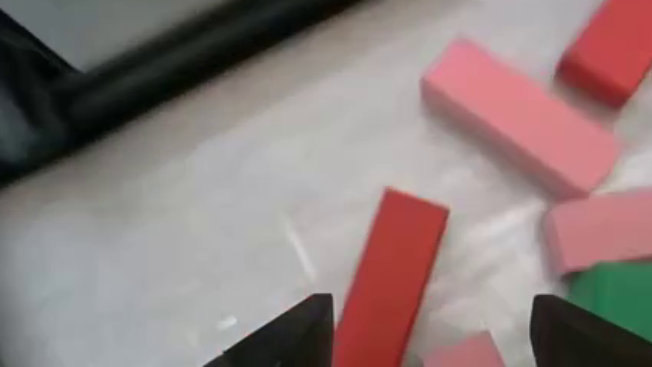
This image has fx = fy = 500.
Filling the blank in 'the green cube block near column 642, row 295 is to the ___ of the pink bar block near column 482, row 92', which word makes it true, left or right? right
To slide the pink bar block near column 482, row 92 away from the green cube block near column 642, row 295, which way should I push it, left or right, from the camera's view? left
